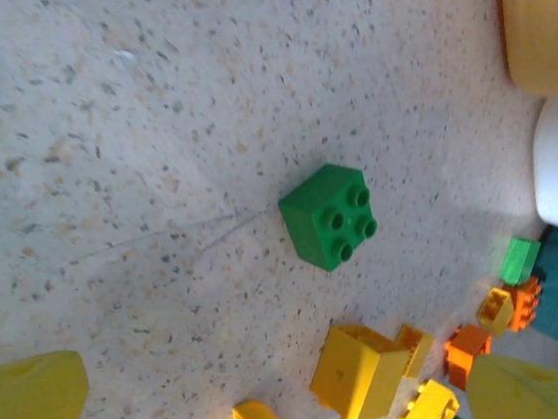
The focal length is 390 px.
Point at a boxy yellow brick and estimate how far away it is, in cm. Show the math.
Pixel: (360, 375)
Edges: (318, 362), (395, 391)
Apparent size = sqrt((395 - 318)^2 + (391 - 362)^2) = 82 px
True size: about 4.2 cm
Distance from the camera = focal length * true size / apparent size = 390 * 4.2 / 82 = 20.0 cm
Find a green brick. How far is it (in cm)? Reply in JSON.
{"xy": [330, 215], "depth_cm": 14.6}
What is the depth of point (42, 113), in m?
0.099
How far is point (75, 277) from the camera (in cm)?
11.5
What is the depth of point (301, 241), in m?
0.163
